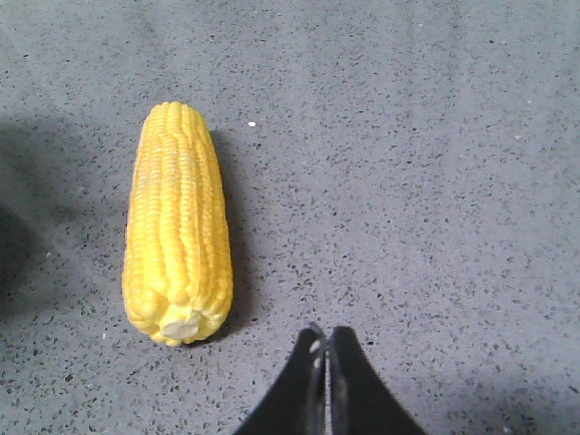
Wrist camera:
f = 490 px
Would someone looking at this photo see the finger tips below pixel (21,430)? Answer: no
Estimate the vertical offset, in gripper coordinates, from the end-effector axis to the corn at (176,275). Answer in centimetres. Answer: 2.4 down
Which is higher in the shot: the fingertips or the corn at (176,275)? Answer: the corn at (176,275)
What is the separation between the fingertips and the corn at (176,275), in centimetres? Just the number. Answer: 12.1
